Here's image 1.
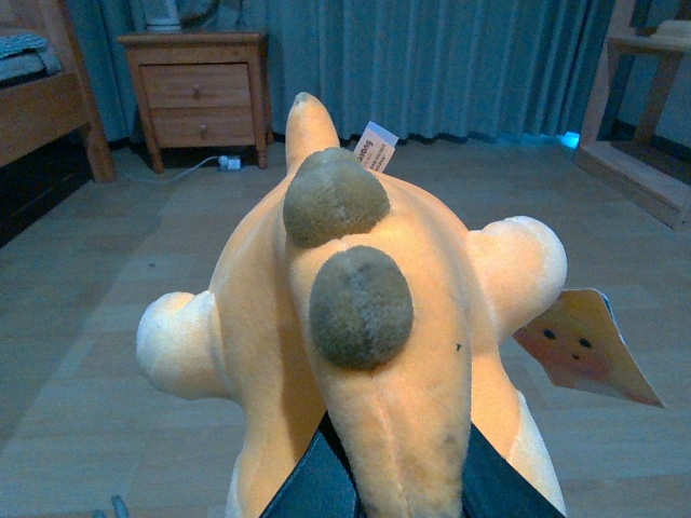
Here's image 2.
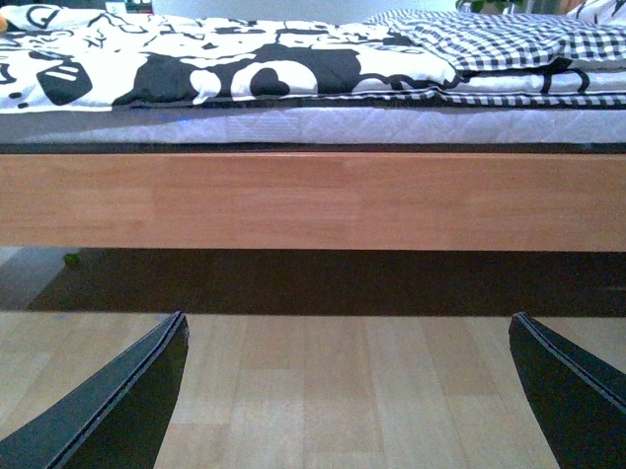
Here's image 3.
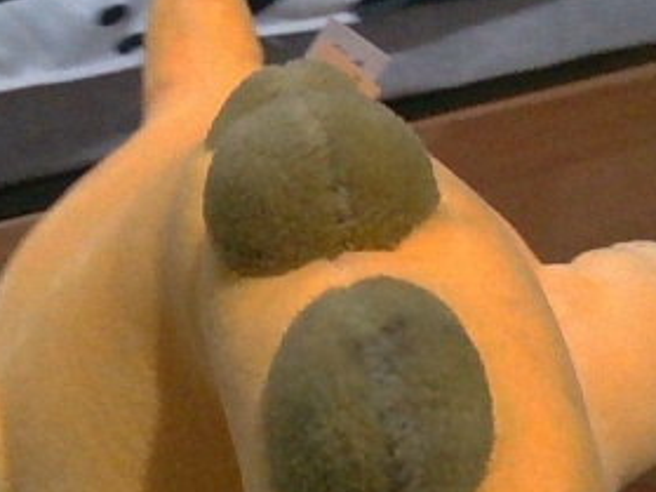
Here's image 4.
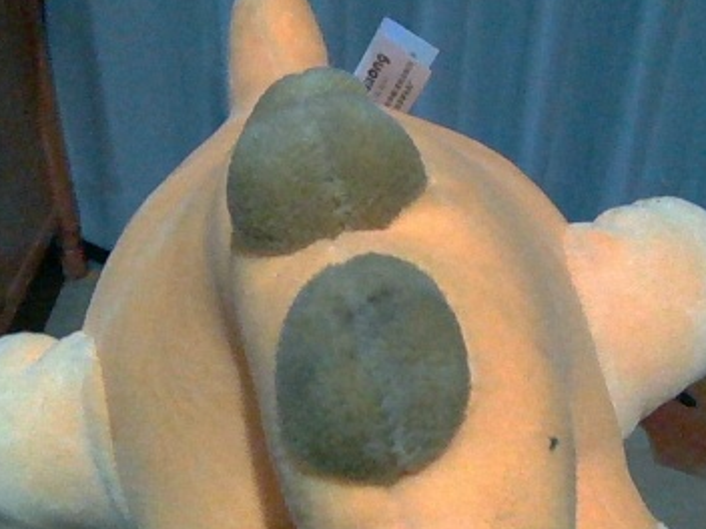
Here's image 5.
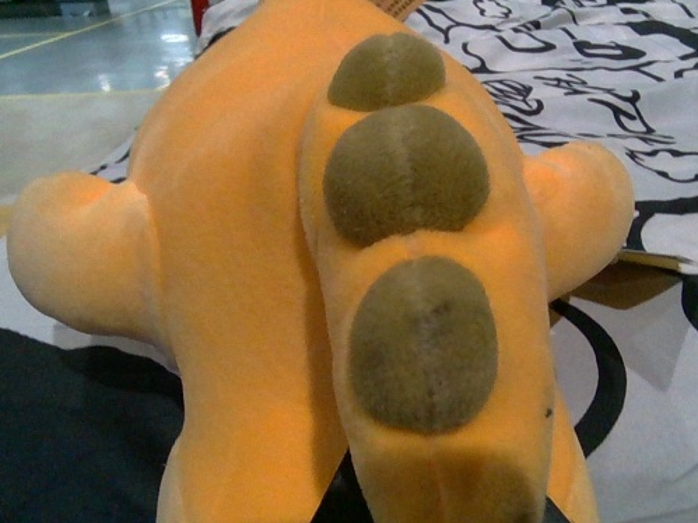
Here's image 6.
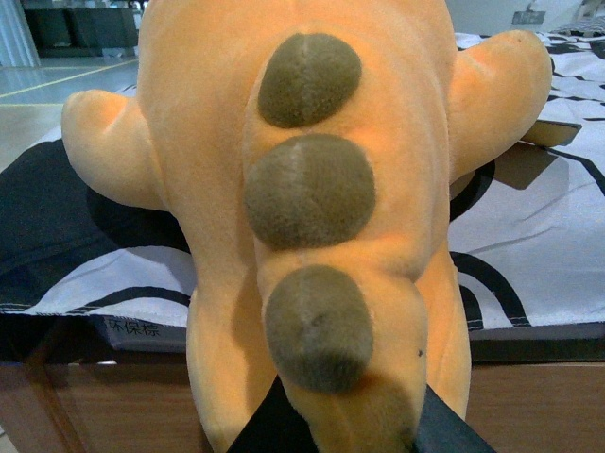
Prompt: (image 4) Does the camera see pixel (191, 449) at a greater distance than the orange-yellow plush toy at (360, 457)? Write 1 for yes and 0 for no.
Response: 1

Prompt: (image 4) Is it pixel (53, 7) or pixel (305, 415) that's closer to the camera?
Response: pixel (305, 415)

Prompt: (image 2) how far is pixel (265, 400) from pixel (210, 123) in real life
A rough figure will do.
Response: 48 centimeters

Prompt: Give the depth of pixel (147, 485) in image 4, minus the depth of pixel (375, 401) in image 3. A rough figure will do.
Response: 6 centimeters

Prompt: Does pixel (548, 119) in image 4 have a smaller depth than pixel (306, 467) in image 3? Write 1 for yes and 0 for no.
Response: 0

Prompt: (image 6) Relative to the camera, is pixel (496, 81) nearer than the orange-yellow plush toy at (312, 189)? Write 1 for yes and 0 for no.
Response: 0

